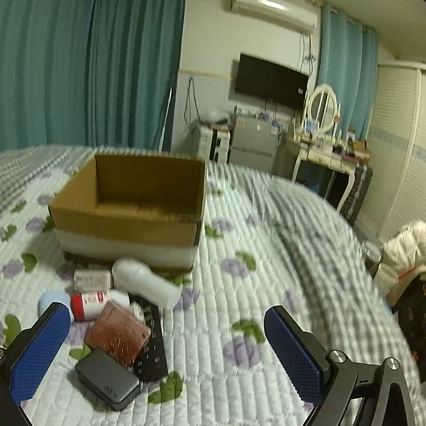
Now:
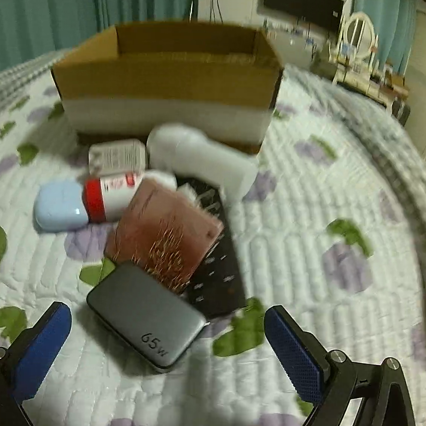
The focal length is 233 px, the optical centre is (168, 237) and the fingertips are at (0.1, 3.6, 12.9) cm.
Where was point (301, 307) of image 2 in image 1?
[204, 377]
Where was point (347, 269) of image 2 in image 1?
[241, 353]
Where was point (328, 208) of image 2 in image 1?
[235, 311]
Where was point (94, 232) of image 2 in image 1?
[78, 328]
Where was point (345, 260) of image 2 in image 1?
[240, 347]
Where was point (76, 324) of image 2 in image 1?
[67, 381]
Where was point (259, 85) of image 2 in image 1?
[185, 233]
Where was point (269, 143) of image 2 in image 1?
[201, 263]
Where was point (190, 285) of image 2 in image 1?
[134, 363]
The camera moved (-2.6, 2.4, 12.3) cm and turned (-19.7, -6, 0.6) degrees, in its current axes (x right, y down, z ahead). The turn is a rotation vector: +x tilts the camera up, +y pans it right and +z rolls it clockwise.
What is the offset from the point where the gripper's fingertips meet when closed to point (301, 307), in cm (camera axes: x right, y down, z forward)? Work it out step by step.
In image 1: (204, 377)
Lens distortion: too large to triangulate
Depth ≈ 14.1 cm
Right of the camera ≈ 9.5 cm
Down from the camera ≈ 5.0 cm
Offset = (right, down, depth) - fingertips = (9.5, 5.0, 14.1) - (0.1, 3.6, 12.9) = (9.4, 1.4, 1.2) cm
If I closed now, would that point be between the fingertips? no
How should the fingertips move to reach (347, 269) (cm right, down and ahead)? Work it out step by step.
In image 1: (241, 353)
Lens distortion: too large to triangulate
Depth ≈ 14.4 cm
Right of the camera ≈ 14.4 cm
Down from the camera ≈ 2.6 cm
Offset = (right, down, depth) - fingertips = (14.4, 2.6, 14.4) - (0.1, 3.6, 12.9) = (14.3, -1.0, 1.5) cm
If I closed now, would that point be between the fingertips? no
